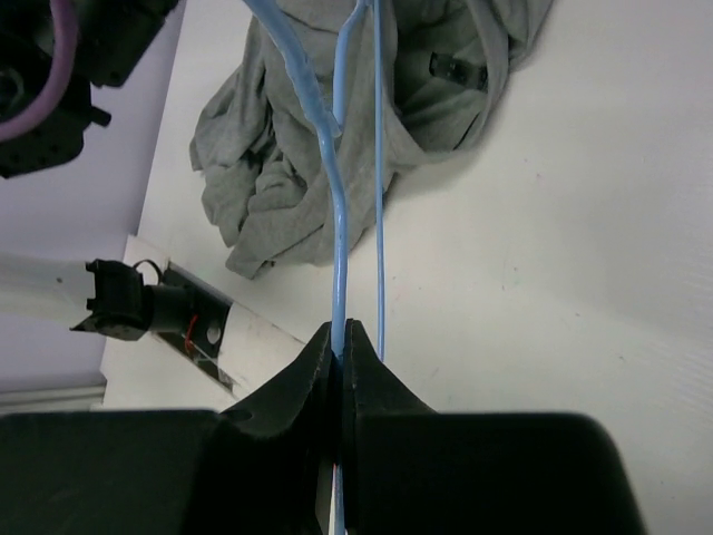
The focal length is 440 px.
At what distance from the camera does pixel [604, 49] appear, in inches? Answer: Around 10.8 inches.
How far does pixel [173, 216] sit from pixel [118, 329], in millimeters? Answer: I'd say 234 millimeters.
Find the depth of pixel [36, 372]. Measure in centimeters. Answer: The camera is 76.7 centimeters from pixel [36, 372].
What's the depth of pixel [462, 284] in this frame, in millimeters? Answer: Depth: 331 millimeters.
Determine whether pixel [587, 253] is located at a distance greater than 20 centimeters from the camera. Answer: Yes.
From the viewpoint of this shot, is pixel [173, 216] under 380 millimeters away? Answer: No.
